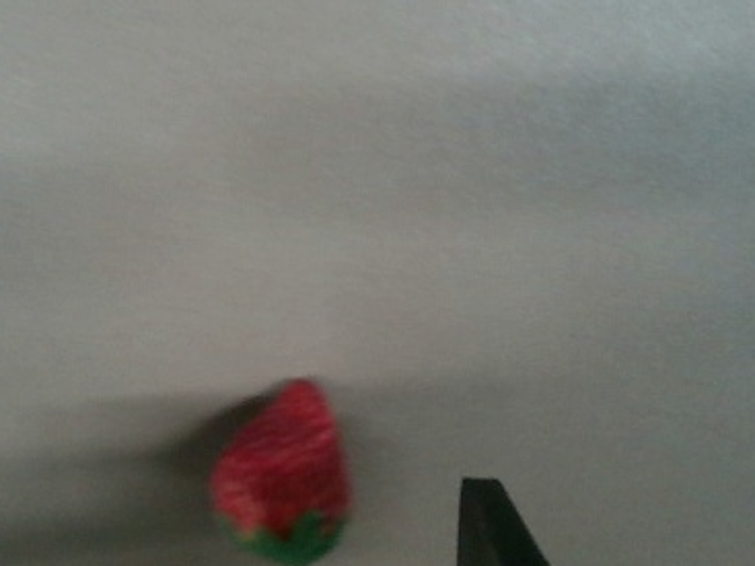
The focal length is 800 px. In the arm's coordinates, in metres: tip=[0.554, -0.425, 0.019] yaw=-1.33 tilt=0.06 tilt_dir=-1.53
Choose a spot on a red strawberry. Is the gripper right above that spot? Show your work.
Red strawberry: pixel (280, 490)
Spot straight below the gripper: (226, 513)
Gap right in the picture ≈ 0.012 m
Gap up in the picture ≈ 0.005 m
Picture right, in the arm's axes = (cos(yaw), sin(yaw)) = (cos(-1.33), sin(-1.33)) = (0.238, -0.971)
Picture up, in the arm's axes = (-sin(yaw), cos(yaw)) = (0.971, 0.238)
Move = gap right × picture right + gap up × picture up = 0.012 × (0.238, -0.971) + 0.005 × (0.971, 0.238) = (0.008, -0.010) m
Goal = tip + move = (0.554, -0.425) + (0.008, -0.010) = (0.562, -0.435) m
Length of the move = √(0.008² + (-0.010)²) = 0.013 m
Lined up (within 0.02 m)? 0.013 < 0.02, so yes
